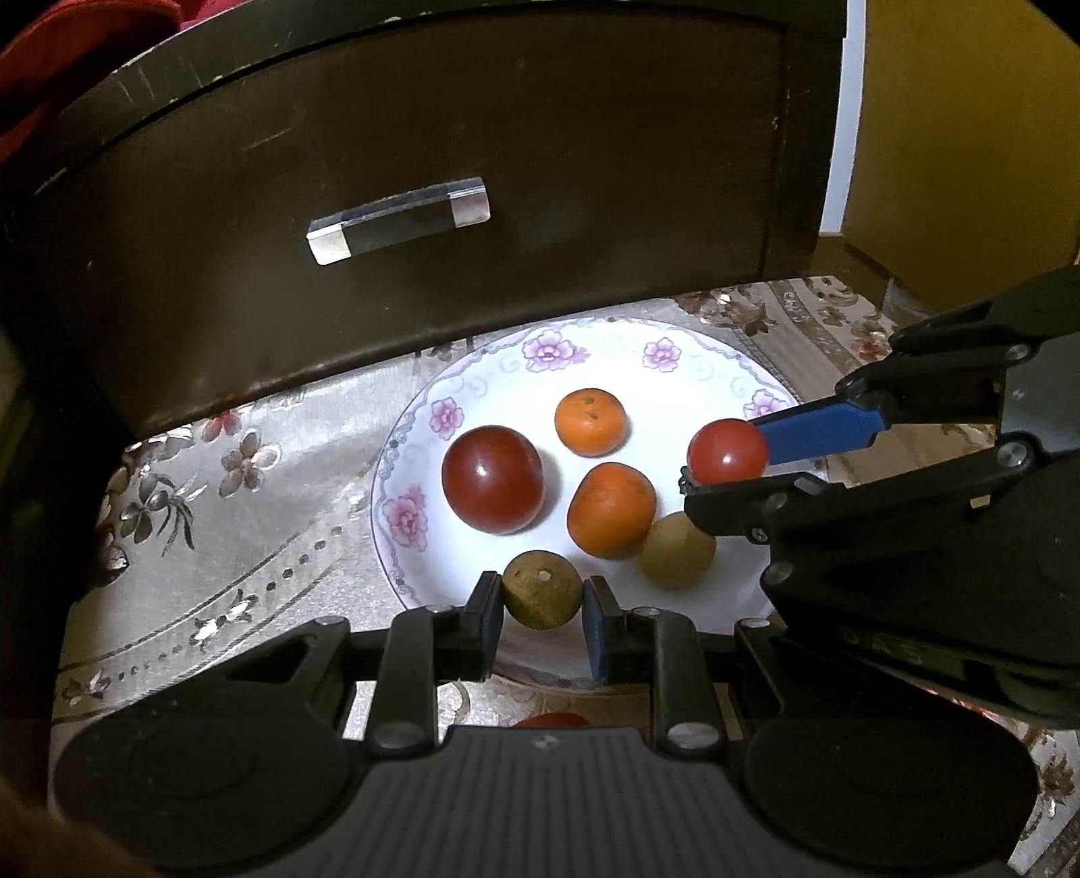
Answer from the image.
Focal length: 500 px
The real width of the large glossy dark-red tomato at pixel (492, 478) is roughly 3.9 cm.
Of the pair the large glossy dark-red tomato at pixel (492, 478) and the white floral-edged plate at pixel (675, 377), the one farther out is the white floral-edged plate.
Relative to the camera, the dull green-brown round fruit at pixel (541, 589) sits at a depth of 14.7 cm.
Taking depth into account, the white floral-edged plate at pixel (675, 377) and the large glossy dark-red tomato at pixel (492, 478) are 11.1 cm apart.
